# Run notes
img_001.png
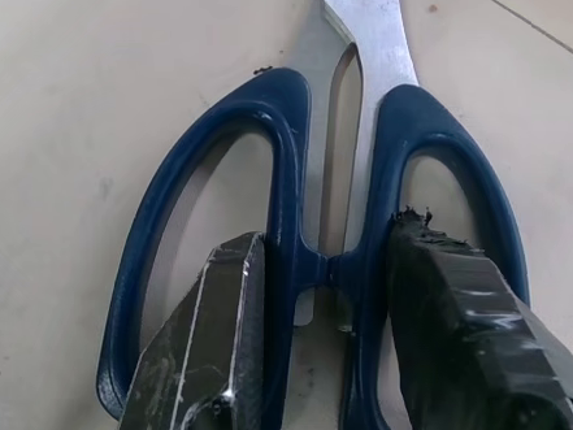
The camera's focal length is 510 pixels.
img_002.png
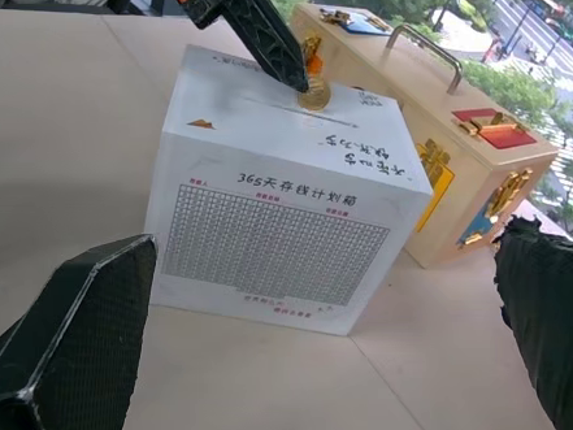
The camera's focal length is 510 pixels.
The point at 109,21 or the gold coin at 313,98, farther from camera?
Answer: the point at 109,21
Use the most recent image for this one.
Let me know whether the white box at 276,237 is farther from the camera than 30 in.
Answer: nope
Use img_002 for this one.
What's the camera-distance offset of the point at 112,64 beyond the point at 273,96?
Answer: around 9.6 in
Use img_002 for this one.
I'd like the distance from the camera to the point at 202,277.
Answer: around 13.1 in
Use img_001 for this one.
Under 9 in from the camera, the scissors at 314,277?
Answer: yep
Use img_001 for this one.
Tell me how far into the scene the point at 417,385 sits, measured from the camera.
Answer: around 3.0 in
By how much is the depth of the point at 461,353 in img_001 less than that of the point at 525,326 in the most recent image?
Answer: 1.1 in
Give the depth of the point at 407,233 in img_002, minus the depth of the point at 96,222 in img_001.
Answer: 8.1 in
